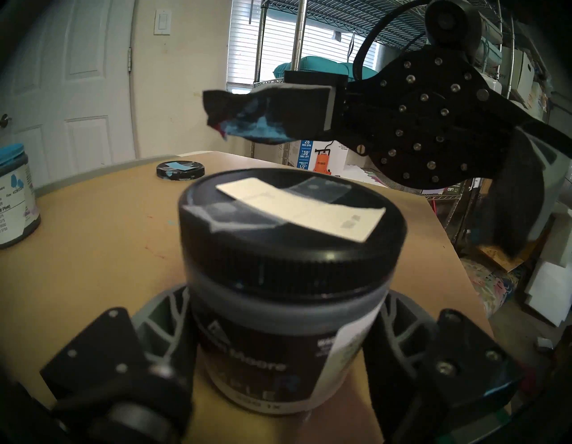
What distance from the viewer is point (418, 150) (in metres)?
0.118

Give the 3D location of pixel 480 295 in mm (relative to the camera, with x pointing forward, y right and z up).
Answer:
(1050, 1113, -424)

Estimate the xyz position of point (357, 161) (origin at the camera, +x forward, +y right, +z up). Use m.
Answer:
(1.383, 0.471, 0.384)

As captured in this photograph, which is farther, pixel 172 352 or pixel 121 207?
pixel 121 207

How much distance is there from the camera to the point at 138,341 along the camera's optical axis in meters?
0.055

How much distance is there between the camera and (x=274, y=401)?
2.73 inches

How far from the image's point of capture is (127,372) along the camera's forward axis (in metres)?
0.044

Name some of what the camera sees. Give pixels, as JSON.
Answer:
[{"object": "small round white-labelled paint jar", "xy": [278, 350]}]

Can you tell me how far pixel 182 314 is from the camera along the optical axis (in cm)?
7.4

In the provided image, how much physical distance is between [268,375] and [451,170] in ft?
0.439

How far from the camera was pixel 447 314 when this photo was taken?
0.065m

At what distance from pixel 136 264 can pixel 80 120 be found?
3.776 ft

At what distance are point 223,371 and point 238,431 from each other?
29mm

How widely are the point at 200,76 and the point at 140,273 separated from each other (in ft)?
3.384

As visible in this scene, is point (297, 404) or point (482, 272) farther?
point (482, 272)

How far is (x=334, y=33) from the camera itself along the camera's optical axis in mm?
1015

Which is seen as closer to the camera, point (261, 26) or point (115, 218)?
point (115, 218)

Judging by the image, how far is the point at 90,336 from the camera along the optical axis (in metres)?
0.053
